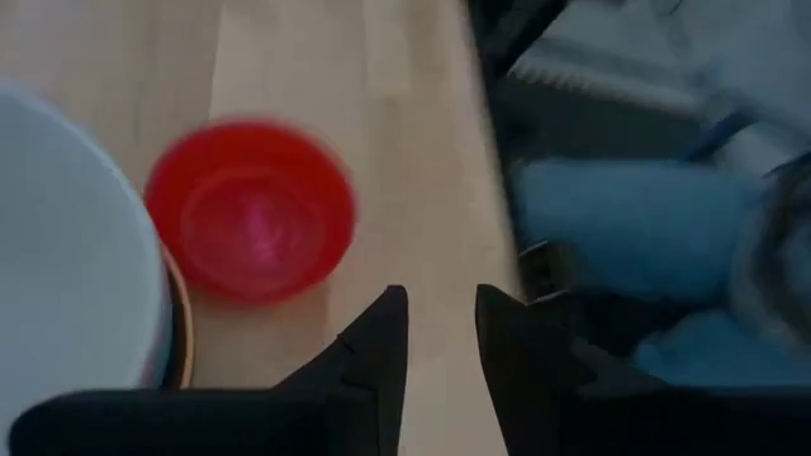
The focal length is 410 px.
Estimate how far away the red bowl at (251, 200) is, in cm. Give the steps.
Real span ~ 12.0 cm
Edges: (213, 126), (297, 292)
Span in pixels = sqrt((297 - 213)**2 + (292 - 126)**2) = 186 px
Distance from the camera = focal length * real span / span in pixels = 410 * 12.0 / 186 = 26.5 cm
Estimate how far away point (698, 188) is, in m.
0.517
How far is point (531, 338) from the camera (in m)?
0.074
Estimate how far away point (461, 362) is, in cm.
30.9
